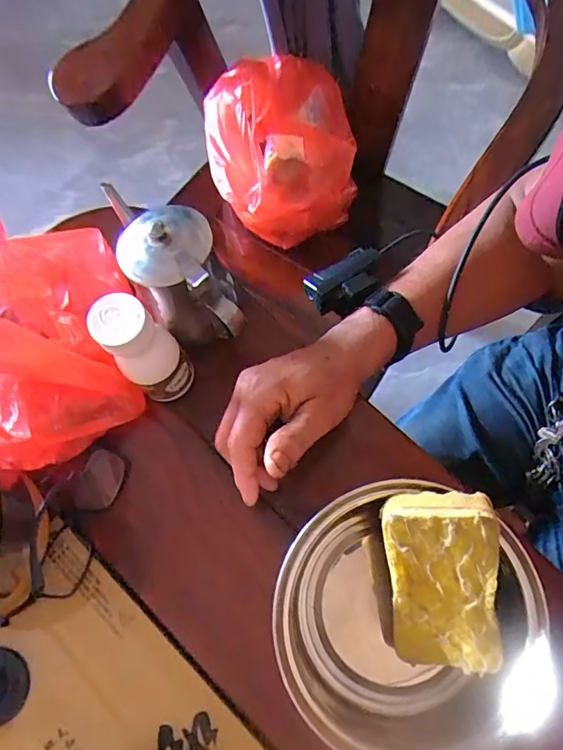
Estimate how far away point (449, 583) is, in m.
0.285
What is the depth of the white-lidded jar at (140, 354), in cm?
37.2
